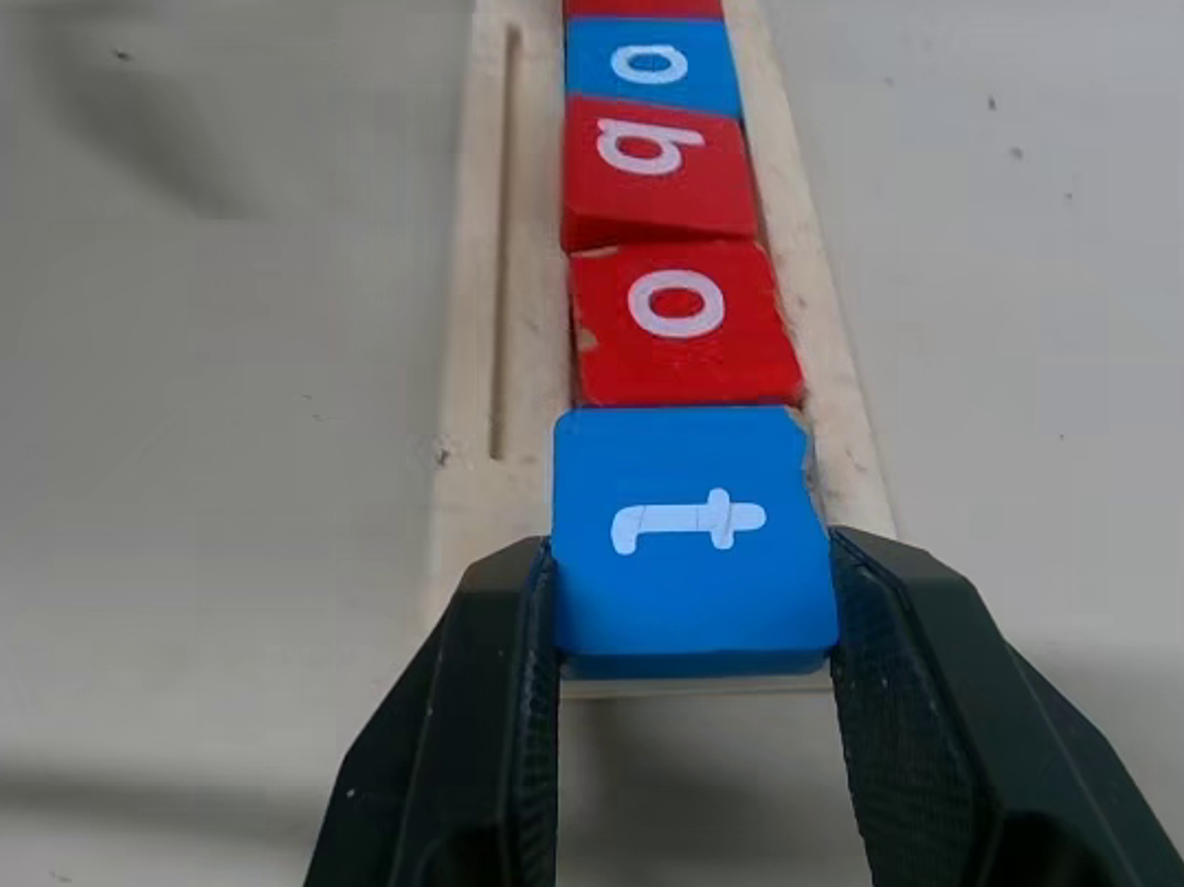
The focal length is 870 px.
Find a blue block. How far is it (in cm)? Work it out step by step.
Location: (688, 530)
Opposite edges: (552, 545), (826, 539)
Size in pixels = √((826 - 552)² + (545 - 539)²) = 274 px
Actual size ≈ 3.0 cm
Distance = focal length × actual size / size in pixels = 870 × 3.0 / 274 = 9.5 cm
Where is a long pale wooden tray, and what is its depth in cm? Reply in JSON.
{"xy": [508, 387], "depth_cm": 12.8}
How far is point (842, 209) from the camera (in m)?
0.15
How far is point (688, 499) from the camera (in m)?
0.10
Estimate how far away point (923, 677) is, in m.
0.07
